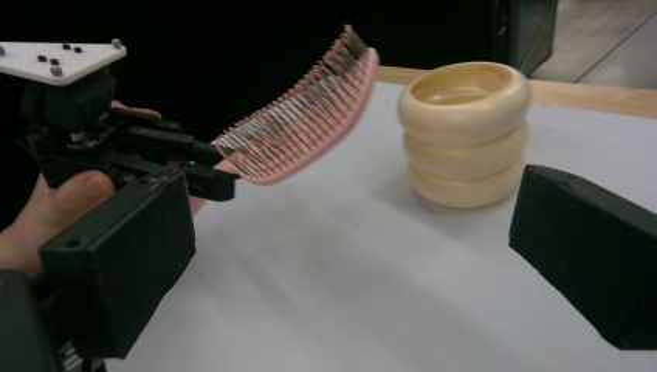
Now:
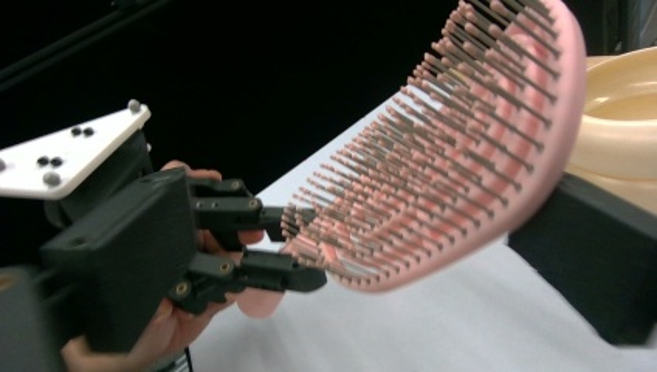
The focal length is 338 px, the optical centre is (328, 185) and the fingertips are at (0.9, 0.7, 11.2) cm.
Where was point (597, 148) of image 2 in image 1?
[425, 124]
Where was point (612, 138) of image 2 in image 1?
[433, 117]
